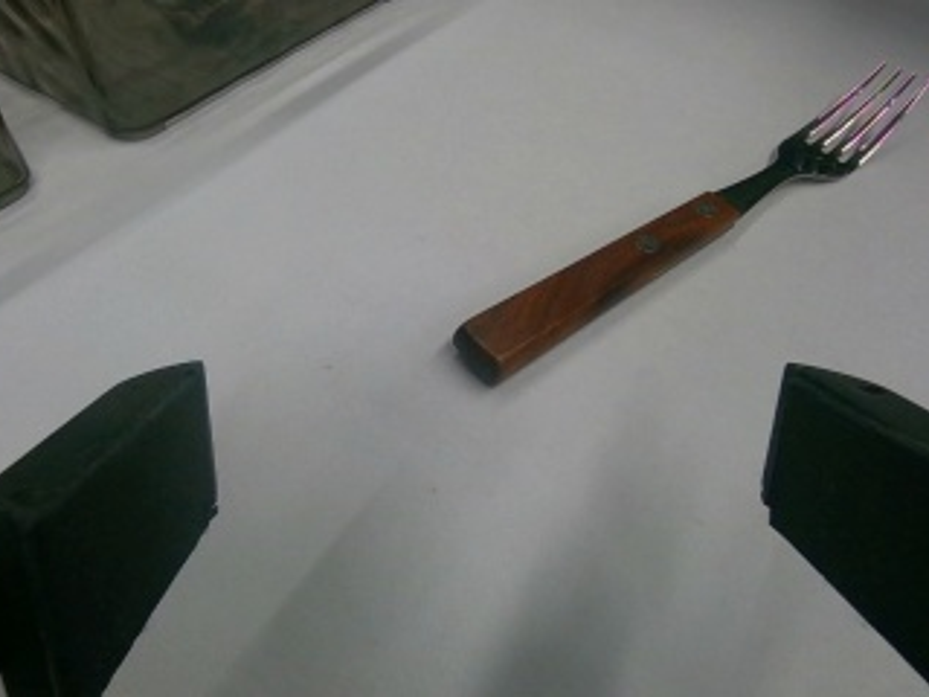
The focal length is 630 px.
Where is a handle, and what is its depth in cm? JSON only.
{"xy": [524, 326], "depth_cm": 15.5}
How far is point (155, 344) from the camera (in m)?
0.154
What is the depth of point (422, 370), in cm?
15.5
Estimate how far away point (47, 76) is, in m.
0.197
